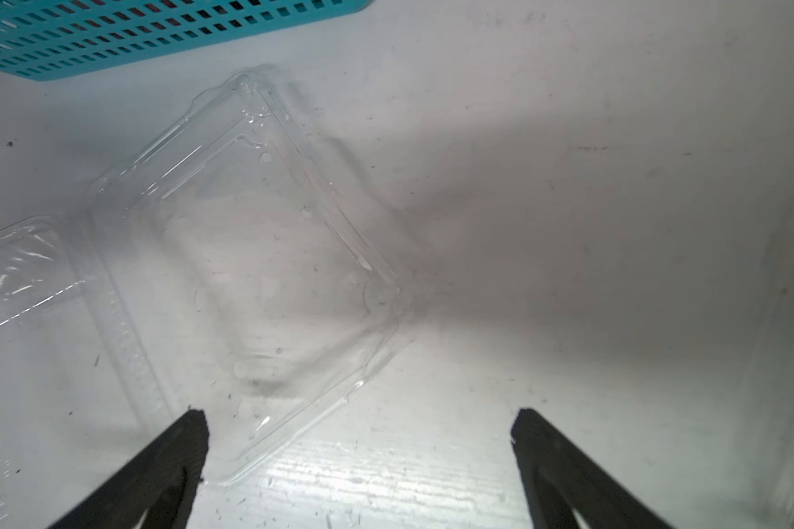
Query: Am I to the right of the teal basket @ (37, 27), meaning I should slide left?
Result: Yes.
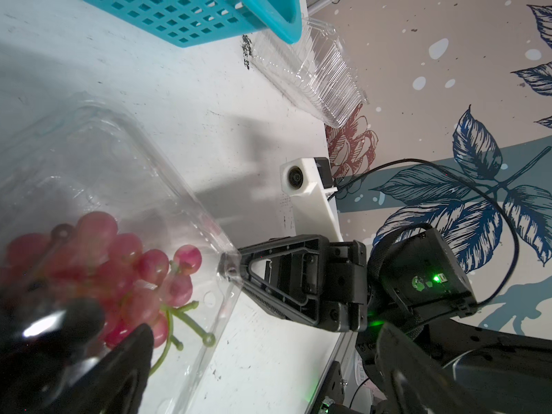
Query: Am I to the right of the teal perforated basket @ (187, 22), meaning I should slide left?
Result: Yes.
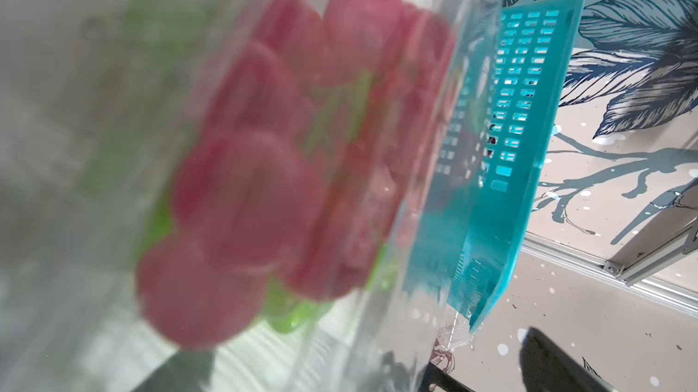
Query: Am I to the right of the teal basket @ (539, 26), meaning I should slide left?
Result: No.
